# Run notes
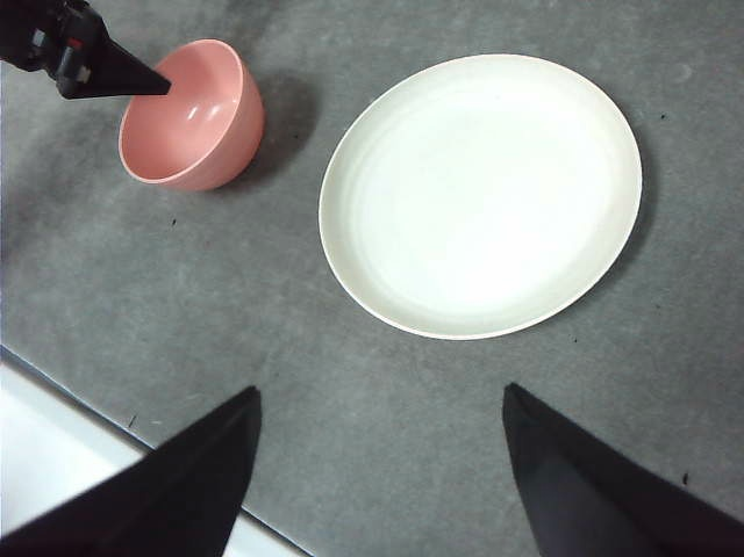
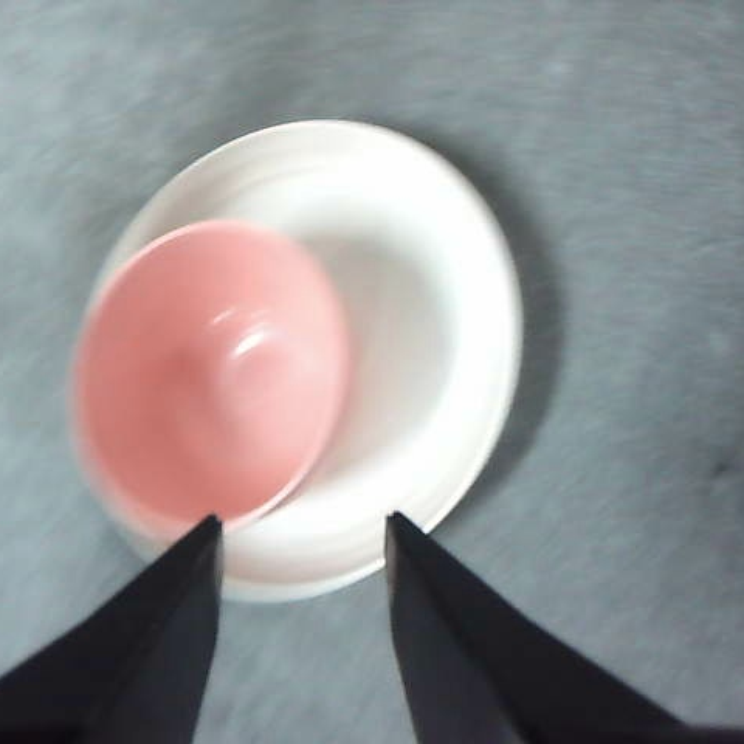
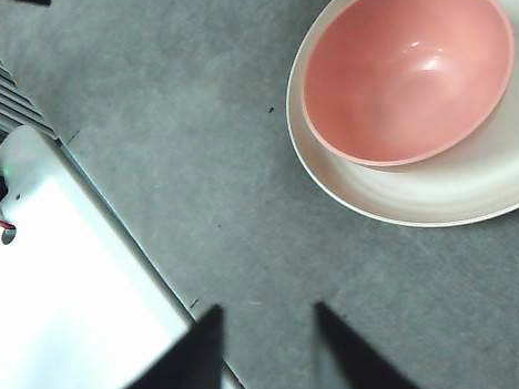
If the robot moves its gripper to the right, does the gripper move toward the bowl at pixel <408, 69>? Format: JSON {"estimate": true}
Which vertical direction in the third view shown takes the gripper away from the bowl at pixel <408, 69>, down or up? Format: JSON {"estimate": "down"}
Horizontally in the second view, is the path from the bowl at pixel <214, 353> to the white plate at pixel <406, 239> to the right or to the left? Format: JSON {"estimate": "right"}
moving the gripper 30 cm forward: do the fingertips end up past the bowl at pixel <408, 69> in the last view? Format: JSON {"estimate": true}
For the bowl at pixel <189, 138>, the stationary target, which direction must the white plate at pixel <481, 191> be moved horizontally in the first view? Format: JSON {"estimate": "left"}
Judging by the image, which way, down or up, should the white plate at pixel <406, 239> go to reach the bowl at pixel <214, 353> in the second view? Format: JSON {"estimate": "down"}
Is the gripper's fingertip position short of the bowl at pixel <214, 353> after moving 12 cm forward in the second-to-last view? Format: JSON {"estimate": true}
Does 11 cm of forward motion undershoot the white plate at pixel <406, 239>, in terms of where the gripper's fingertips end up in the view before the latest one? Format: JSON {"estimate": true}
